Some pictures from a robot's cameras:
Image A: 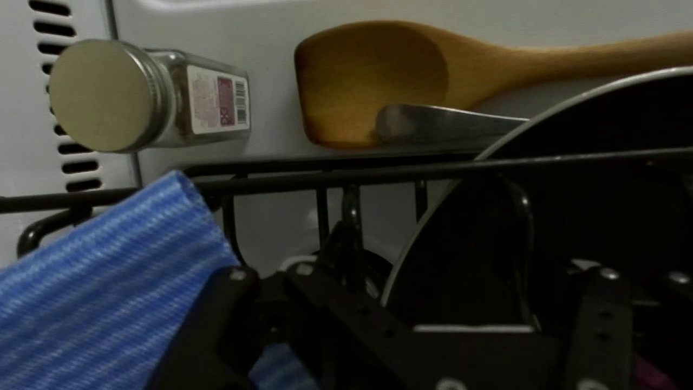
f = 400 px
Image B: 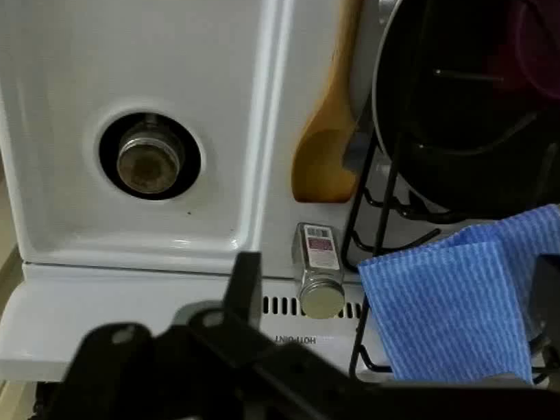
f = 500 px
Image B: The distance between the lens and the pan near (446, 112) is 43.4cm.
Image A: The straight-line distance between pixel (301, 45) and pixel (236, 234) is 12.8cm.
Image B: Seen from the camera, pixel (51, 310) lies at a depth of 54.0cm.
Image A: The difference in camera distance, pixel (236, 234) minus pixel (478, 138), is 4.0cm.
